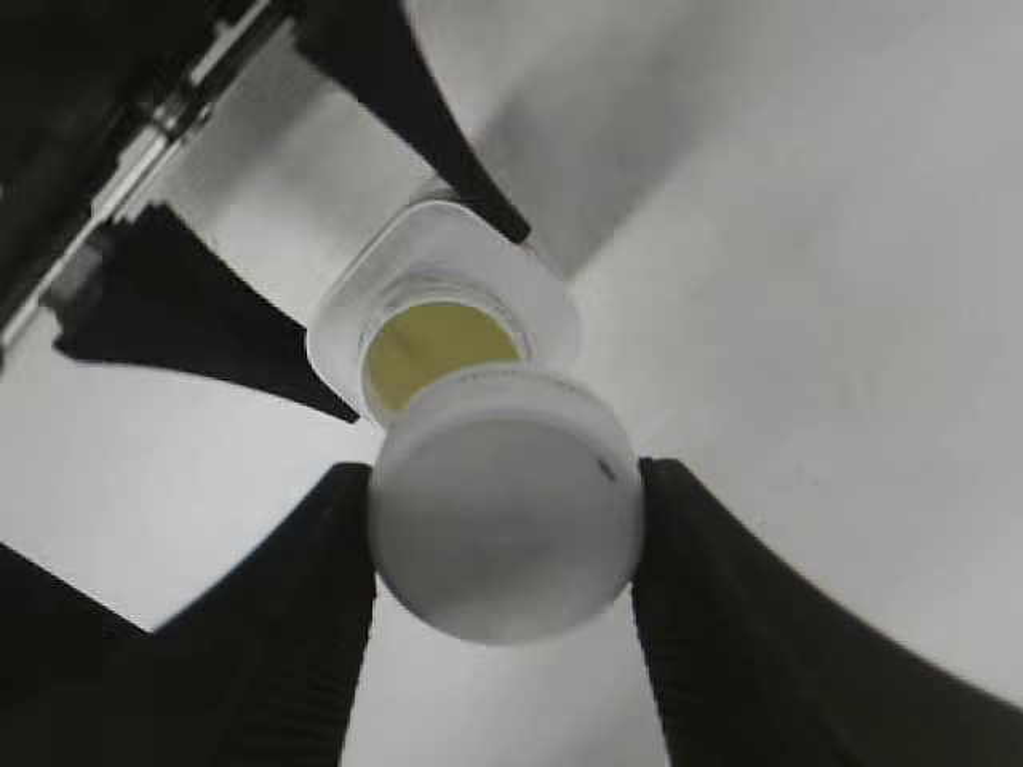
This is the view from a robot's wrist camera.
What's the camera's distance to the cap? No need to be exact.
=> 104 millimeters.
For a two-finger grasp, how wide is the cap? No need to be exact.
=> 36 millimeters.
